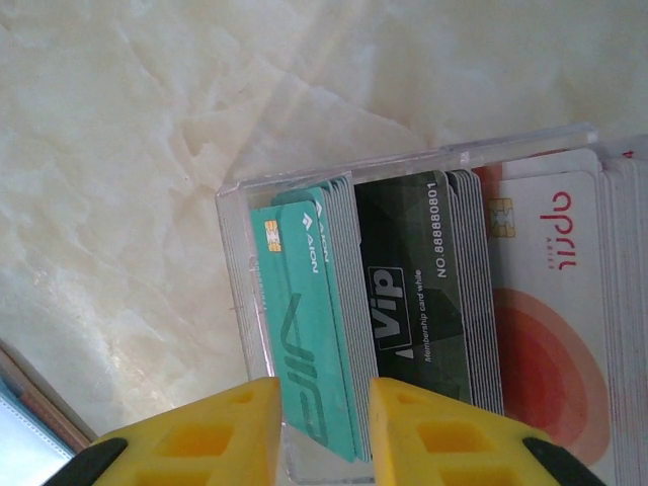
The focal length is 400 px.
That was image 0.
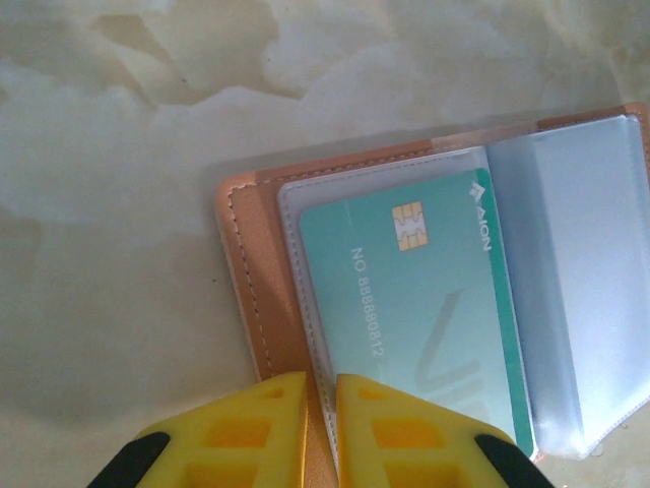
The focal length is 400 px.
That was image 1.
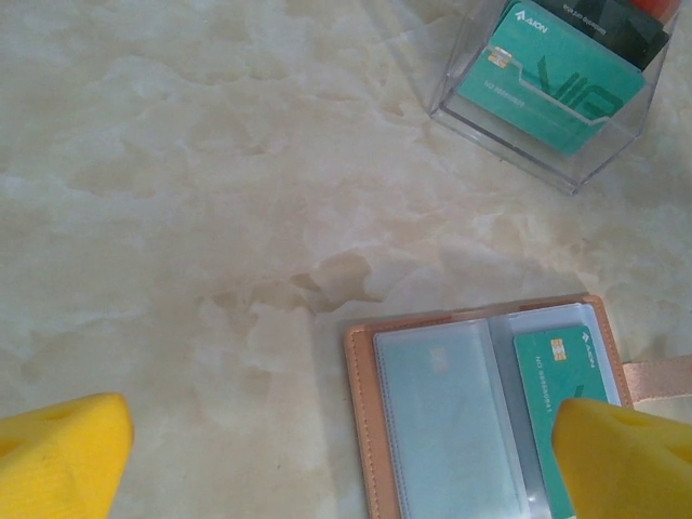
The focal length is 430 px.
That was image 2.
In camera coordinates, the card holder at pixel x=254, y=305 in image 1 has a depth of nine centimetres.
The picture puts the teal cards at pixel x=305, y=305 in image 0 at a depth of thirteen centimetres.
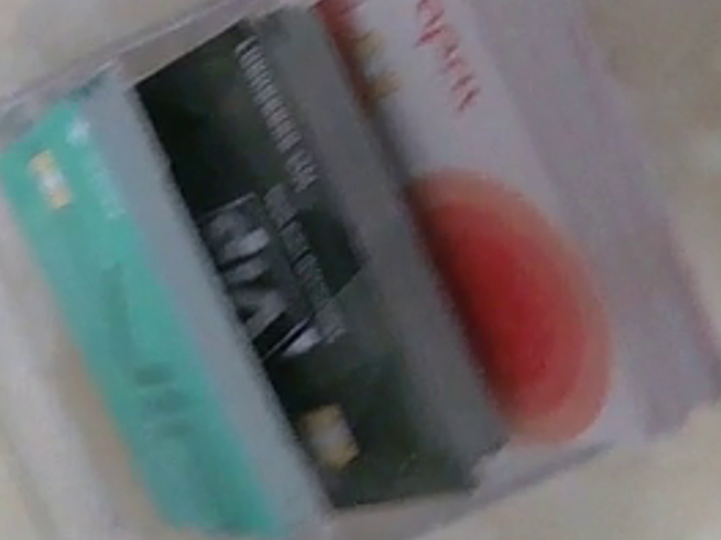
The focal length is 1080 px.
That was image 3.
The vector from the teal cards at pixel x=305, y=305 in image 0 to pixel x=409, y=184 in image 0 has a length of five centimetres.
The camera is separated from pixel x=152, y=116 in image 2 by twenty centimetres.
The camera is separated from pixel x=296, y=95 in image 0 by sixteen centimetres.
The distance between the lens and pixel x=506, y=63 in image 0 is sixteen centimetres.
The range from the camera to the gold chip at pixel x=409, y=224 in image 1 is ten centimetres.
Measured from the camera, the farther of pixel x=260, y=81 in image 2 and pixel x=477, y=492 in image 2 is pixel x=260, y=81 in image 2.
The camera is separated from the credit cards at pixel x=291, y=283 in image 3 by twenty centimetres.
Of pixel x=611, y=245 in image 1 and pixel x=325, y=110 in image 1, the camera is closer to pixel x=325, y=110 in image 1.
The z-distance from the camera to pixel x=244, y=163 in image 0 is seventeen centimetres.
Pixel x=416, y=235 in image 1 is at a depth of ten centimetres.
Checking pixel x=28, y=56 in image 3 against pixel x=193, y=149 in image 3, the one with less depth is pixel x=193, y=149 in image 3.
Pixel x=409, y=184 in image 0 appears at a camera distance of twelve centimetres.
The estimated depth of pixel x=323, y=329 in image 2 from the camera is twenty centimetres.
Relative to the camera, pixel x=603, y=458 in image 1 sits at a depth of fourteen centimetres.
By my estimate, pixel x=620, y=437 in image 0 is ten centimetres from the camera.
